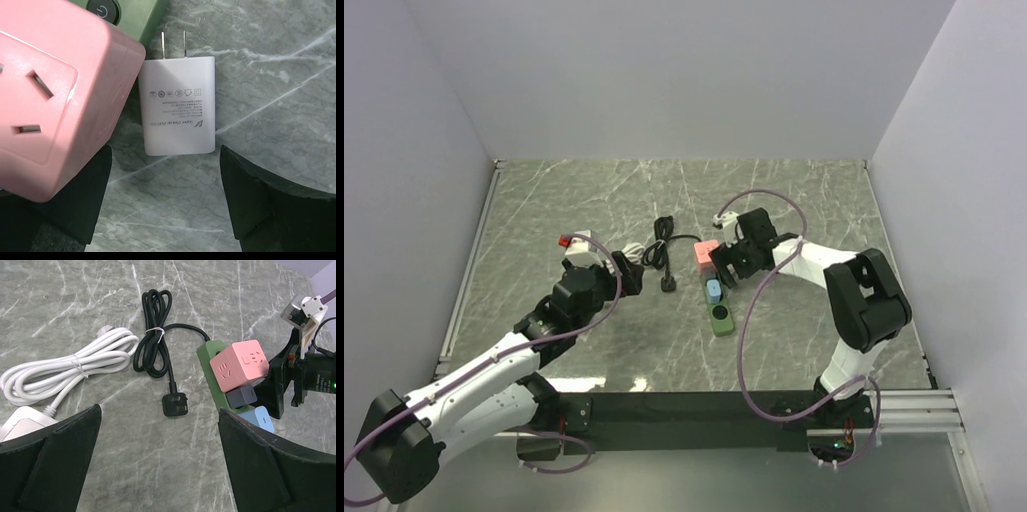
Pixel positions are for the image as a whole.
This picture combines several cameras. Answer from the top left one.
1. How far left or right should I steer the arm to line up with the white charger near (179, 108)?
Right 9 mm.
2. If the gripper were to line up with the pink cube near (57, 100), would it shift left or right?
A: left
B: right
A
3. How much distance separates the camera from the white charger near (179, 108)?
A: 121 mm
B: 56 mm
A
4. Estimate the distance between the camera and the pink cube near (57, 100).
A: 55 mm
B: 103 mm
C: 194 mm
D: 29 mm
A
